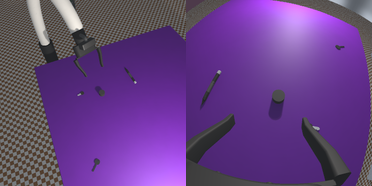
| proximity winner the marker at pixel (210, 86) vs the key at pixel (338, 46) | The marker |
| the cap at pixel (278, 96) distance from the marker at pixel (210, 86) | 19.2 cm |
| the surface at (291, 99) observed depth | 27.4 cm |
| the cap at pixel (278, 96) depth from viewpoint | 25.6 cm |
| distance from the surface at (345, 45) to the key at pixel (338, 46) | 6.1 cm |
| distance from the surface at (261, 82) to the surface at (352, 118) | 28.1 cm |
